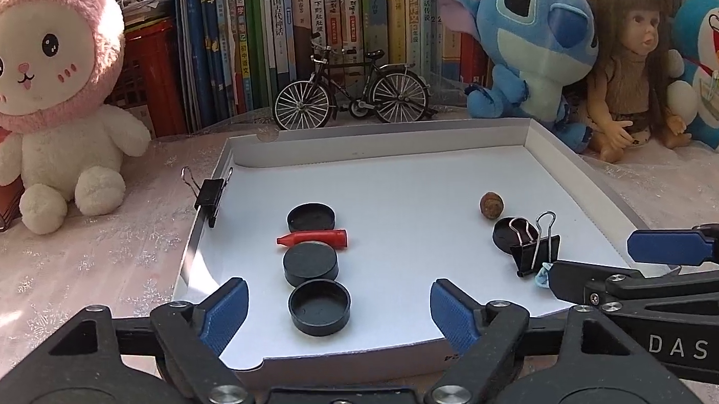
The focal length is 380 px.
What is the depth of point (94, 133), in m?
0.297
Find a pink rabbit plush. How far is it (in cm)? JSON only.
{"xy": [53, 75], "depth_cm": 23.3}
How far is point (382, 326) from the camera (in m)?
0.200
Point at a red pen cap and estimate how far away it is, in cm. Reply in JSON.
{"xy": [314, 238], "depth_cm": 24.7}
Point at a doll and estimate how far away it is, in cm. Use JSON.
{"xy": [631, 65], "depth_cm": 34.0}
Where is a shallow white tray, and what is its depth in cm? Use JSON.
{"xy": [385, 141], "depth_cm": 34.7}
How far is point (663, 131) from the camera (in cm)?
36.9
